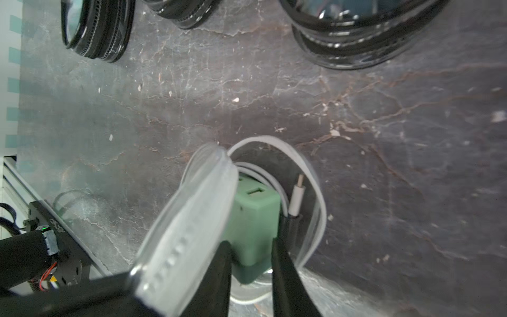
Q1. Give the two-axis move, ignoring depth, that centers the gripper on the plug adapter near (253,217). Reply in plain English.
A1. 0.2 centimeters right and 2.2 centimeters up.

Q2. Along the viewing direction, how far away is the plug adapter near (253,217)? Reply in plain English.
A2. Depth: 8.8 centimeters.

